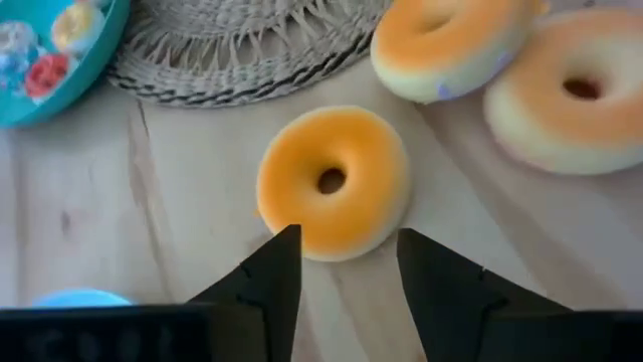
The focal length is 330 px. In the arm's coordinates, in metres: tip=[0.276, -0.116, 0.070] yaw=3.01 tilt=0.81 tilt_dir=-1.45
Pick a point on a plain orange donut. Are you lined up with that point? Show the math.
Plain orange donut: at (334, 181)
Spot straight below the gripper: (377, 274)
Error right in the image: about -0.019 m
Error up in the image: about 0.048 m
Image right, in the arm's axes = (cos(yaw), sin(yaw)) = (cos(3.01), sin(3.01)) = (-0.991, 0.131)
Image up, in the arm's axes = (-sin(yaw), cos(yaw)) = (-0.131, -0.991)
Move = error right * image right + error up * image up = -0.019 * (-0.991, 0.131) + 0.048 * (-0.131, -0.991) = (0.013, -0.050) m
Target = tip + move = (0.276, -0.116) + (0.013, -0.050) = (0.289, -0.166) m
Distance to move = sqrt(0.013^2 + (-0.050)^2) = 0.052 m
Lined up (within 0.02 m)? 0.052 >= 0.02, so no
